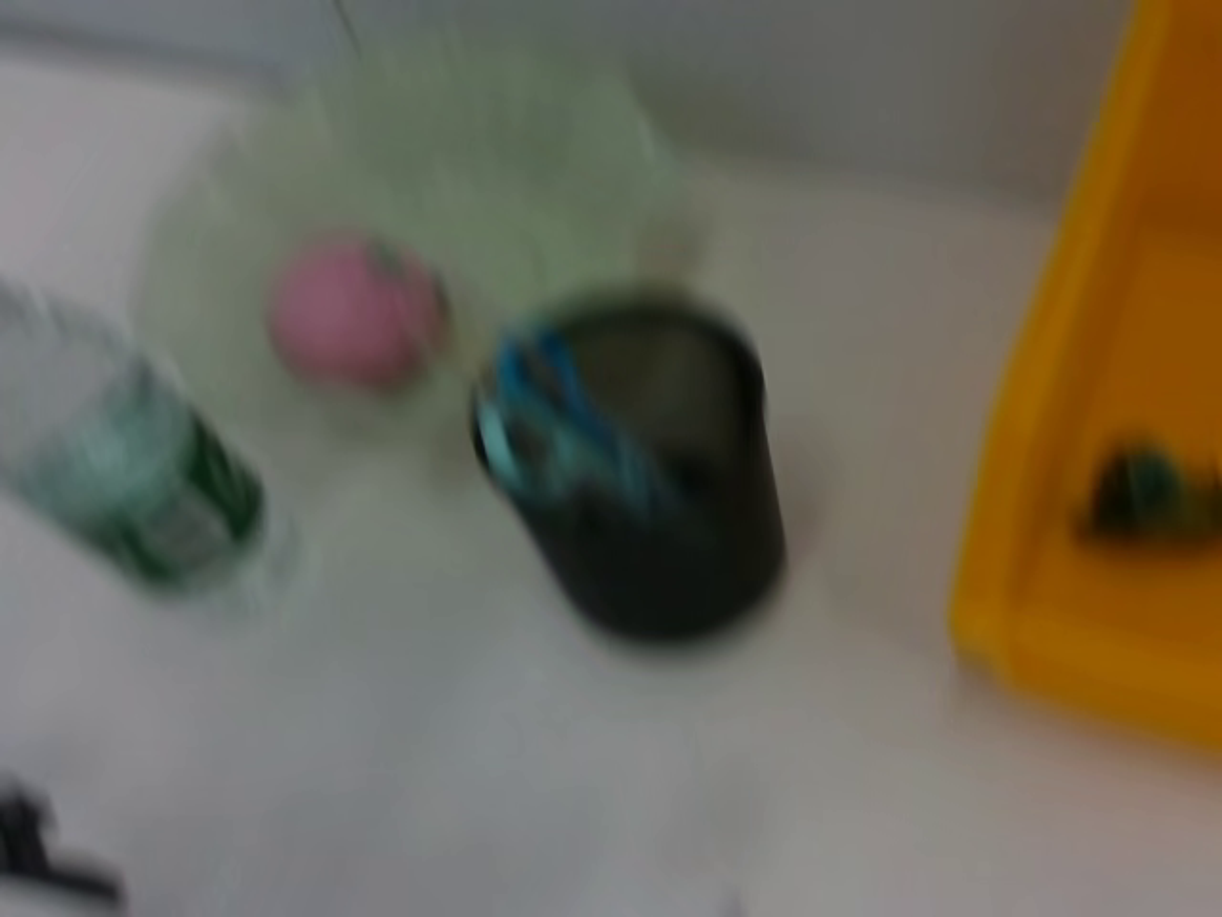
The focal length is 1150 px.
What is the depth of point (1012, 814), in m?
0.317
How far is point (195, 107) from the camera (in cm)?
57.7
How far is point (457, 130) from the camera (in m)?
0.510
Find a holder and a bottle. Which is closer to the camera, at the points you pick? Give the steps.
Holder: pixel (640, 469), depth ~ 30.4 cm
Bottle: pixel (134, 480), depth ~ 34.5 cm
Compare the depths: 30.4 < 34.5
Answer: holder
